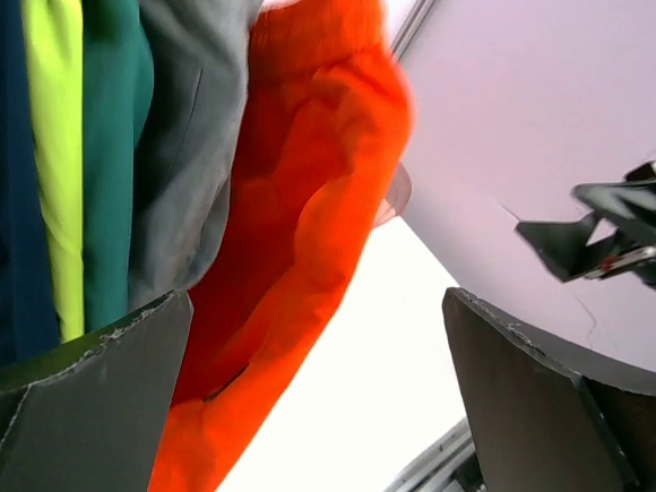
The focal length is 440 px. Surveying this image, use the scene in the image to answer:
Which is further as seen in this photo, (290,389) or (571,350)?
(290,389)

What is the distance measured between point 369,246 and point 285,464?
0.470 meters

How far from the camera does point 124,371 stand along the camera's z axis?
9.8cm

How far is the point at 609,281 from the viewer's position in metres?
0.798

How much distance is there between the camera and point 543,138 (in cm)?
84.7

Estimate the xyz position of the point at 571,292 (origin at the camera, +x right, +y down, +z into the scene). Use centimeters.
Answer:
(46.7, 8.8, 84.4)

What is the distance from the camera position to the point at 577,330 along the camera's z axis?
0.845 metres

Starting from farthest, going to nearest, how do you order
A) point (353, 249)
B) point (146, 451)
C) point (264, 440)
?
point (264, 440), point (353, 249), point (146, 451)

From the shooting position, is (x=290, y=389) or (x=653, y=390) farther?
(x=290, y=389)

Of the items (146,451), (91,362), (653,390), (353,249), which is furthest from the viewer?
(353,249)

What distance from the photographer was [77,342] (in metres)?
0.093

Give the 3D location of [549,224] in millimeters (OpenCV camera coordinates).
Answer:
(236, -23, 470)

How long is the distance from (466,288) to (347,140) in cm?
82.0

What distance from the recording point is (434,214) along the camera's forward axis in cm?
103.4

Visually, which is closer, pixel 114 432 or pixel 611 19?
pixel 114 432

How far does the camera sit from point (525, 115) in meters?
0.865

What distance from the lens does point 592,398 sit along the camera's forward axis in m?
0.069

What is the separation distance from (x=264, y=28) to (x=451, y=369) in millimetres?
632

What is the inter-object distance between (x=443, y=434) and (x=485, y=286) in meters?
0.412

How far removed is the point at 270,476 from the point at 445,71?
868 millimetres

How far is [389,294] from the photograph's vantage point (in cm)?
80.0

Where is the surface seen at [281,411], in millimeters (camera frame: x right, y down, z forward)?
(-57, 200, 534)

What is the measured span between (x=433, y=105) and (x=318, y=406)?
0.730 m
